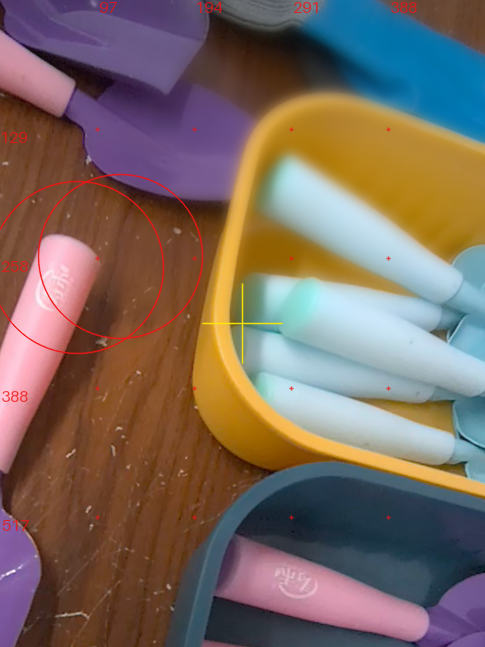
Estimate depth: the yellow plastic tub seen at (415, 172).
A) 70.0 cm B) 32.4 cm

B) 32.4 cm

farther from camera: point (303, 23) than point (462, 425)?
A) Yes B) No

A) Yes

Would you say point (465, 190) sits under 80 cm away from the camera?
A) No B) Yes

B) Yes

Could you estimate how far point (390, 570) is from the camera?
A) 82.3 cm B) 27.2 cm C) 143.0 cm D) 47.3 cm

B) 27.2 cm

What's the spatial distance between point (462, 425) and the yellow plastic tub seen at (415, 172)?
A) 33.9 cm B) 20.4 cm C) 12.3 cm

C) 12.3 cm

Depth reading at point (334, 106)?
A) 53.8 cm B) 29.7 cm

B) 29.7 cm

